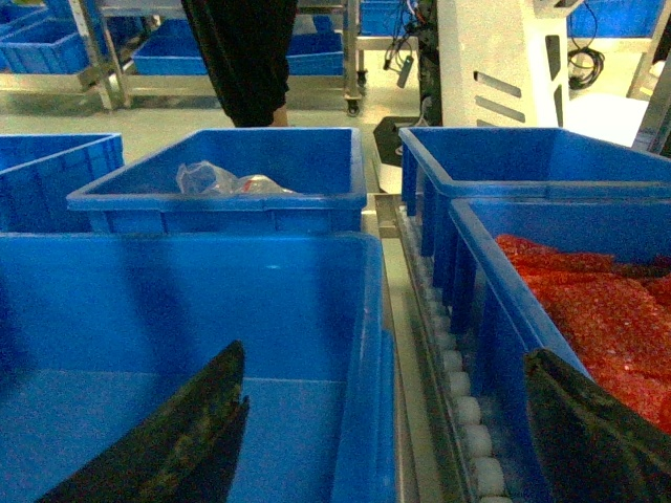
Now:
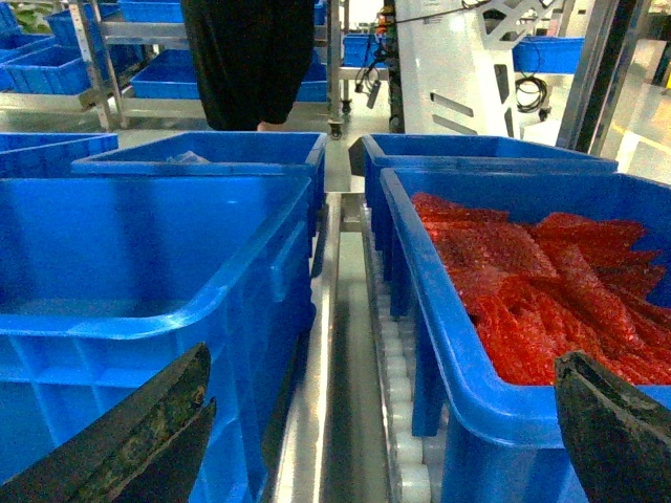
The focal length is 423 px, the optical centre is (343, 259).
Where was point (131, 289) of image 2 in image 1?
[149, 362]
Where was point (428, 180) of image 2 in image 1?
[511, 216]
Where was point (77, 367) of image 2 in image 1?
out of view
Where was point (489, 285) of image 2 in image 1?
[636, 404]
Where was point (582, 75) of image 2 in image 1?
out of view
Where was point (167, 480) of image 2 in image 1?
on the gripper
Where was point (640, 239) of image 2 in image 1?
out of view
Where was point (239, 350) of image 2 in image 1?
out of view
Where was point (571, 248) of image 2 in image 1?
out of view
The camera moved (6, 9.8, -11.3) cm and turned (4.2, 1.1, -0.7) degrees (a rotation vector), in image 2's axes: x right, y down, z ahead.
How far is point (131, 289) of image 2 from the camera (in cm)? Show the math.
Same point in image 1: (149, 362)
Lens distortion: small
With the camera's turn undone = (149, 362) rotated by (-4.2, -1.1, 0.7) degrees = (133, 394)
Shift in y = 394 − 289 = 105 px
Pixels from centre = 394 − 259 = 135 px
Depth = (focal length × move down − pixels from centre × move ahead) / shift = (423 × 9.8 − 135 × (-11.3)) / 105 = (4145.4 − (-1525.5)) / 105 = 5670.9 / 105 = 54.0 cm
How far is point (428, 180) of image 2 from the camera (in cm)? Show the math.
Same point in image 1: (511, 216)
Lens distortion: small
With the camera's turn undone = (511, 216) rotated by (-4.2, -1.1, 0.7) degrees = (501, 249)
Shift in x = 501 − 428 = 73 px
Pixels from centre = 501 − 343 = 158 px
Depth = (focal length × move right − pixels from centre × move ahead) / shift = (423 × 6 − 158 × (-11.3)) / 73 = (2538 − (-1785.4)) / 73 = 4323.4 / 73 = 59.2 cm
